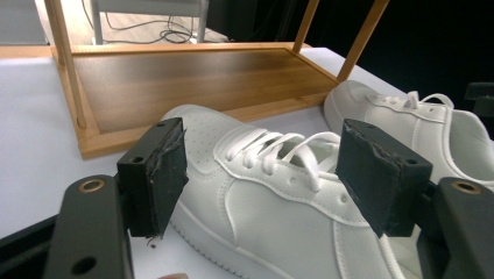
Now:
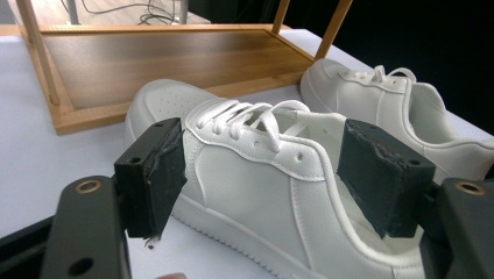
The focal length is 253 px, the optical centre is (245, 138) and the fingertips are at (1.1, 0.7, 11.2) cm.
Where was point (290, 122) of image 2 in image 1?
[324, 155]
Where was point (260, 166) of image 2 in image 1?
[297, 206]
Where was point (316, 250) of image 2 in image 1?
out of view
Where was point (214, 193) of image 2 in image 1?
[246, 232]
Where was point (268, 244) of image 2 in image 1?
out of view
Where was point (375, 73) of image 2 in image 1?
[408, 99]
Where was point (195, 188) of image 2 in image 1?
[224, 226]
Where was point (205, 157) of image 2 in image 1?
[236, 192]
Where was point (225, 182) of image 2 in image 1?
[257, 220]
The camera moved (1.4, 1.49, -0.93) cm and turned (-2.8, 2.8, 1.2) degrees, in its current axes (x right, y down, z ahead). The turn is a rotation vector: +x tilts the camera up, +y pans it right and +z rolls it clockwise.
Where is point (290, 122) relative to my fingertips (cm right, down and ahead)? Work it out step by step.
Match in image 1: (324, 155)
Lens distortion: small
Without the rotation = (324, 155) rotated by (2.8, -2.8, -1.2) degrees = (311, 141)
Disparity in x = 311 − 290 = 21 px
Pixels from centre = 311 − 245 = 66 px
Depth = (focal length × move right − pixels from centre × move ahead) ÷ disparity = (253 × 1.4 − 66 × (-0.93)) ÷ 21 = (354.2 − (-61.38)) ÷ 21 = 415.58 ÷ 21 = 19.8 cm
Right of the camera = (x − centre x) × depth ÷ focal length = (290 − 245) × 19.8 ÷ 253 = 3.5 cm
Down from the camera = (y − centre y) × depth ÷ focal length = (122 − 138) × 19.8 ÷ 253 = -1.3 cm
From the fingertips = (right, down, depth) − fingertips = (3.5, -1.3, 19.8) − (1.1, 0.7, 11.2) = (2.4, -2.0, 8.6) cm
If I closed now, would that point be between the fingertips? no
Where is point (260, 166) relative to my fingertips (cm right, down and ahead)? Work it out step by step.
Match in image 1: (297, 206)
Lens distortion: small
Without the rotation = (297, 206) rotated by (2.8, -2.8, -1.2) degrees = (285, 191)
Disparity in x = 285 − 260 = 25 px
Pixels from centre = 285 − 245 = 40 px
Depth = (focal length × move right − pixels from centre × move ahead) ÷ disparity = (253 × 1.4 − 40 × (-0.93)) ÷ 25 = (354.2 − (-37.2)) ÷ 25 = 391.4 ÷ 25 = 15.7 cm
Right of the camera = (x − centre x) × depth ÷ focal length = (260 − 245) × 15.7 ÷ 253 = 0.9 cm
Down from the camera = (y − centre y) × depth ÷ focal length = (166 − 138) × 15.7 ÷ 253 = 1.7 cm
From the fingertips = (right, down, depth) − fingertips = (0.9, 1.7, 15.7) − (1.1, 0.7, 11.2) = (-0.2, 1.0, 4.5) cm
If I closed now, would that point be between the fingertips? no
